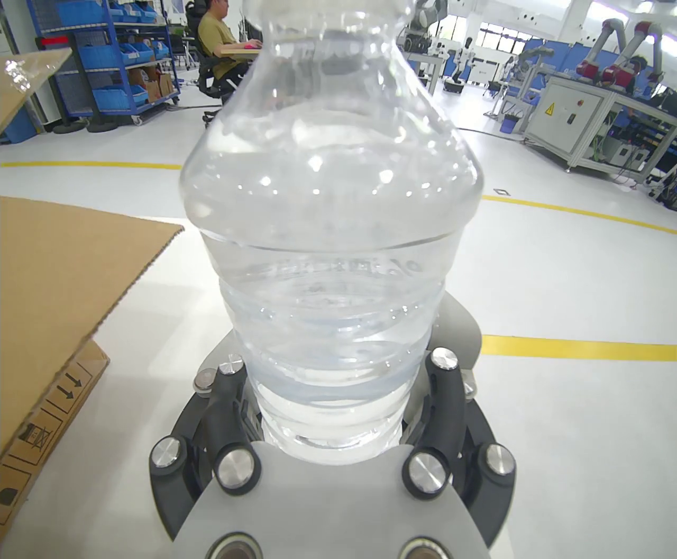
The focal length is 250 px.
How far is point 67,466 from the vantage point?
16.2cm

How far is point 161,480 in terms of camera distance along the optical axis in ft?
0.207

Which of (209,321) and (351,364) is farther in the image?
(209,321)

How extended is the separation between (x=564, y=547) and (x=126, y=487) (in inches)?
38.58

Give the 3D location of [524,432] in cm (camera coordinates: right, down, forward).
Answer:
(60.0, 46.2, 76.2)

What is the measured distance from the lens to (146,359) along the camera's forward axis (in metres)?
0.222

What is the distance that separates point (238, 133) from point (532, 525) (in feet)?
3.293

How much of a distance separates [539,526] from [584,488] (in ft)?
0.639

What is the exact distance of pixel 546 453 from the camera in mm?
717

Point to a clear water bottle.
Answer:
(330, 223)

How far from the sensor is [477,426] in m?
0.074

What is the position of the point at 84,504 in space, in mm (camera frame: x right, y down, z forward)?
(-159, 141, 150)

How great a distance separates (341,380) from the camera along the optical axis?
81 millimetres

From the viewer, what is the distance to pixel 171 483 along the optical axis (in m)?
0.063

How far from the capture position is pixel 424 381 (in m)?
0.090

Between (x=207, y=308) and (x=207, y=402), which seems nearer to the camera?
(x=207, y=402)

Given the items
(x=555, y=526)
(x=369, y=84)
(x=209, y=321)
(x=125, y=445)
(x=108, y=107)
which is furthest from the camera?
(x=108, y=107)

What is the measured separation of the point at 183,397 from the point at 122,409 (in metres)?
0.045
